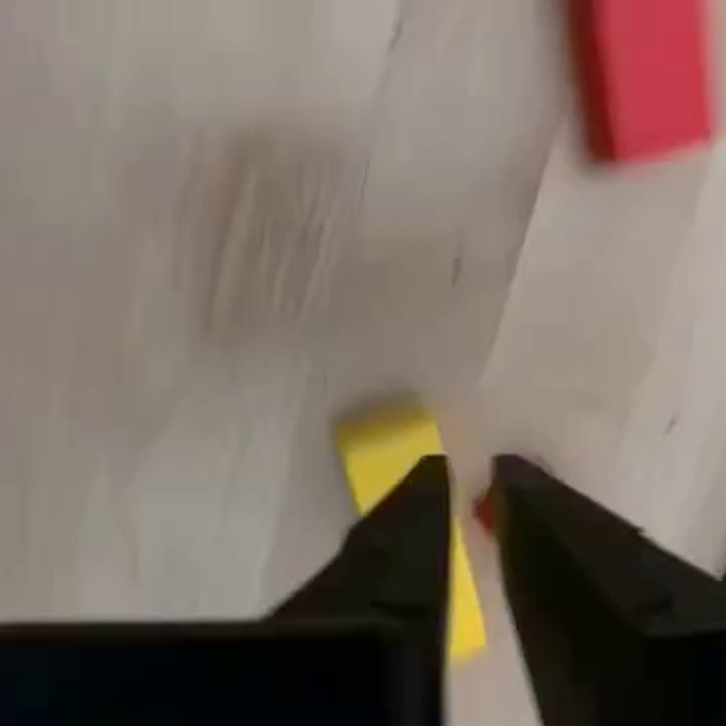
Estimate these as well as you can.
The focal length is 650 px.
Q1. Tell me how far the end effector's fingertips are from the red block at pixel x=638, y=37. Report lengths in cm.
A1. The fingertips are 11.4 cm from the red block at pixel x=638, y=37.

Q2. What's the lateral misalignment of the yellow block at pixel x=388, y=442 relative to the jaws in cm?
A2. Roughly 1.5 cm left.

Q3. The yellow block at pixel x=388, y=442: how far in front of the fingers, along the direction the hand points in cm?
A3. About 5.4 cm.

